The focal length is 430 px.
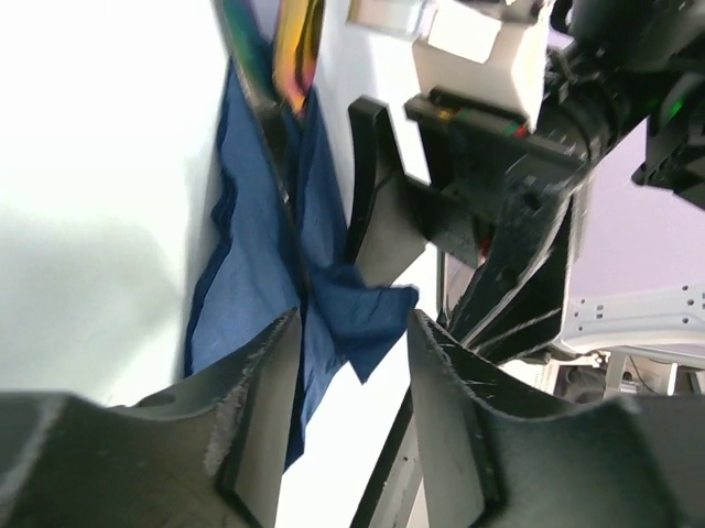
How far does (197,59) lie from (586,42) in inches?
6.30

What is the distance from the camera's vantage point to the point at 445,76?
17.4cm

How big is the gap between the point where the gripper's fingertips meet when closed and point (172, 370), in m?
0.07

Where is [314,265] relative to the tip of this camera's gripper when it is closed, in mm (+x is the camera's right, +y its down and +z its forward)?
(-19, -19, 65)

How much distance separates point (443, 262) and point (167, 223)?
1.271 feet

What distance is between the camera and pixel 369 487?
367mm

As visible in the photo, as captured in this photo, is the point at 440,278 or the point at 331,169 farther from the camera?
the point at 440,278

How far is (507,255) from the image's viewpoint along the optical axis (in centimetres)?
16.6

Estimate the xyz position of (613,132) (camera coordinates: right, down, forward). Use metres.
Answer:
(0.120, -0.063, 0.199)

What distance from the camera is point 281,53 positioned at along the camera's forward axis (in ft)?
0.54

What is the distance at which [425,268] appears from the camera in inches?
17.56

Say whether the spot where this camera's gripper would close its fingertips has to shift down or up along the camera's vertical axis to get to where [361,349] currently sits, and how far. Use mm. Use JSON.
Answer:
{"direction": "down", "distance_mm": 27}

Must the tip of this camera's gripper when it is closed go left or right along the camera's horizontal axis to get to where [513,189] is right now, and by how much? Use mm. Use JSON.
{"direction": "right", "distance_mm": 59}

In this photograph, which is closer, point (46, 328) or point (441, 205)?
point (46, 328)

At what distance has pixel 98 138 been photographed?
11.6 centimetres

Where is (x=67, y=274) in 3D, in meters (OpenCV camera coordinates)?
(-0.076, 0.002, 0.113)

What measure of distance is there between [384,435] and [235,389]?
33.6 centimetres

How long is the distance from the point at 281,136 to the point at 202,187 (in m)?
0.05

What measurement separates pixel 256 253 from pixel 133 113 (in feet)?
0.24

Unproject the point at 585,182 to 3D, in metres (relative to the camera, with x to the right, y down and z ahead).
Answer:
(0.078, -0.029, 0.146)

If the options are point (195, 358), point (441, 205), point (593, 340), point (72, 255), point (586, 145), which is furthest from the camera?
point (593, 340)

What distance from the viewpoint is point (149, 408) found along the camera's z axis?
68mm

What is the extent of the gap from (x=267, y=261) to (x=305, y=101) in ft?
0.25

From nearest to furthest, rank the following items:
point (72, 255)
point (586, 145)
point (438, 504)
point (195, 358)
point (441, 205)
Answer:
point (438, 504) < point (72, 255) < point (195, 358) < point (586, 145) < point (441, 205)

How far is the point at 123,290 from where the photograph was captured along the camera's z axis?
0.422 ft

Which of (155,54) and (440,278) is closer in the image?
(155,54)

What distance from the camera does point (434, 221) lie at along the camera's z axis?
0.783 ft
